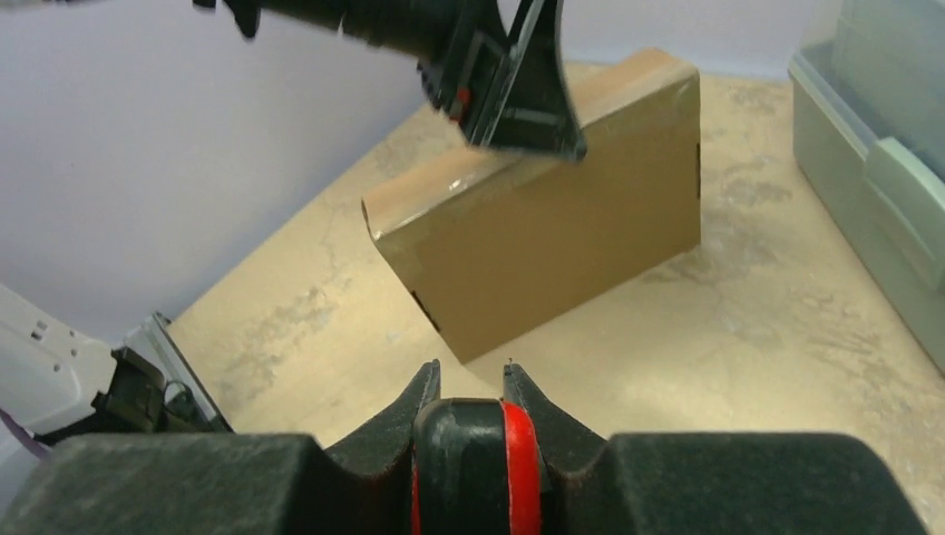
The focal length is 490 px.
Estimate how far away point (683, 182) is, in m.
0.400
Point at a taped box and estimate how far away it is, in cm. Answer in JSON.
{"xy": [509, 233], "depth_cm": 37.3}
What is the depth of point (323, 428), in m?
0.473
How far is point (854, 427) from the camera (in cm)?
32.7
